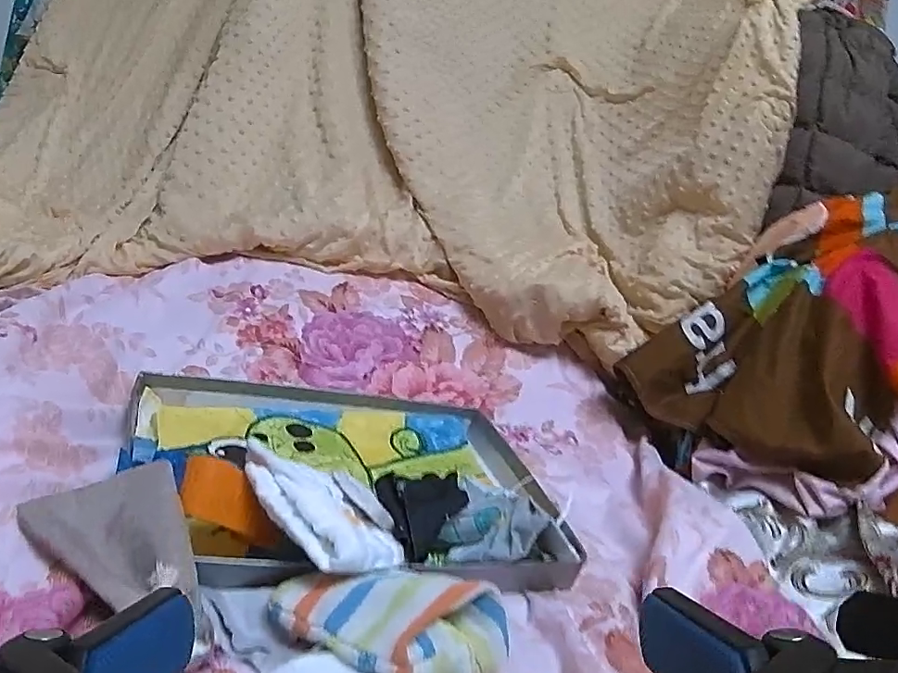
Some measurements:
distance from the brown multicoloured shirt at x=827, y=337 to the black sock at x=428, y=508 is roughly 452 mm
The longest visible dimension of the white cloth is 114 mm.
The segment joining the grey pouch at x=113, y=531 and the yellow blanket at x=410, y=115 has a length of 736 mm.
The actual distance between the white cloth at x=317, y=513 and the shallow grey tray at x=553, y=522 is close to 194 mm.
